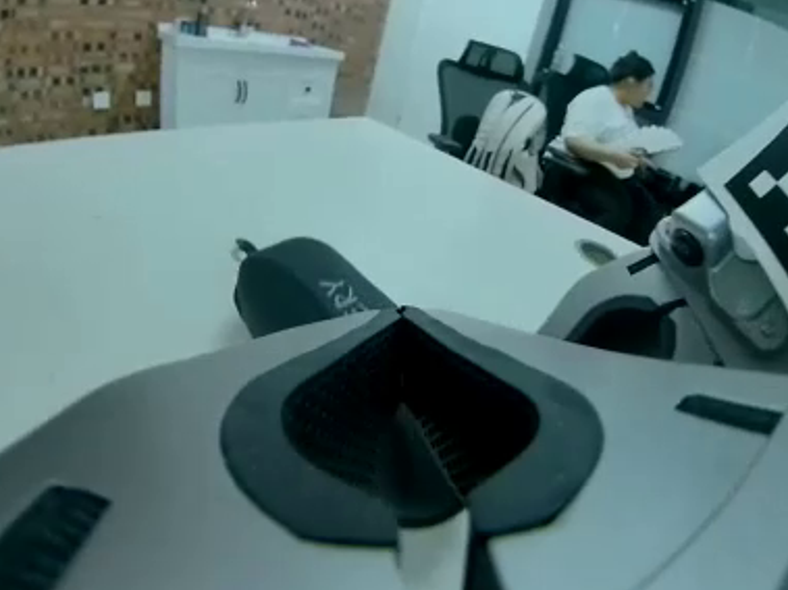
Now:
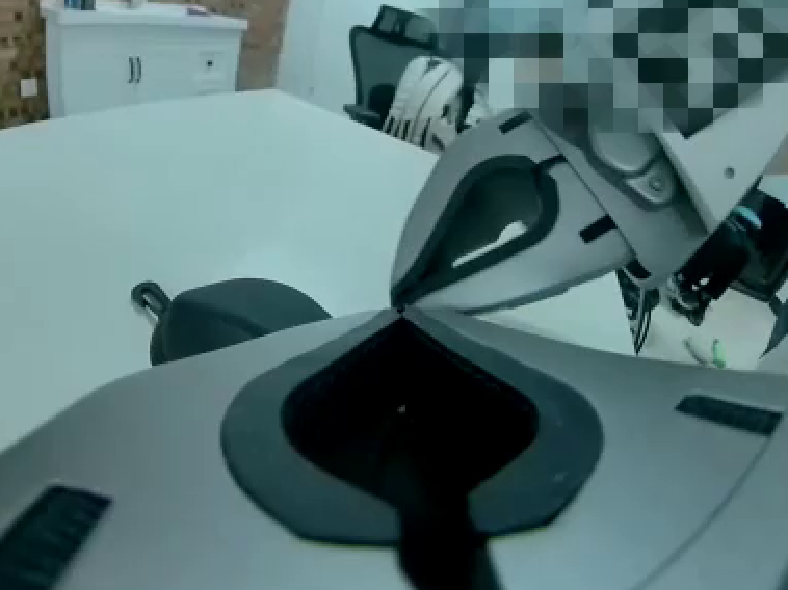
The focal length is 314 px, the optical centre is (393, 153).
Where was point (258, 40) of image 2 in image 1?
[353, 70]
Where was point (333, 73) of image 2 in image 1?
[421, 103]
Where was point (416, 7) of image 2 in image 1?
[503, 41]
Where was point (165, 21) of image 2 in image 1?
[269, 50]
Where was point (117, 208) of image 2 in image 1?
[235, 199]
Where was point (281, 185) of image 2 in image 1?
[366, 197]
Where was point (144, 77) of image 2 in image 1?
[249, 99]
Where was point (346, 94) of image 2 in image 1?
[432, 123]
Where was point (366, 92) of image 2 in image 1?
[451, 122]
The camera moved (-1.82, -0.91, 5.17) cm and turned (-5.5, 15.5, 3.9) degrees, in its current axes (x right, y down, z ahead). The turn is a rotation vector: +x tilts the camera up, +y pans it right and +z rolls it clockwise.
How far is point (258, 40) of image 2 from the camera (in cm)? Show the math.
Match in image 1: (353, 70)
Lens distortion: too large to triangulate
Depth: about 225.2 cm
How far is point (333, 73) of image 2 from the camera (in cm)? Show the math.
Match in image 1: (421, 103)
Lens distortion: small
Corrected for the turn = (421, 103) rotated by (5.5, -15.5, -3.9) degrees = (330, 72)
Shift in x = 330 - 333 = -3 px, too small to triangulate
Depth: about 235.2 cm
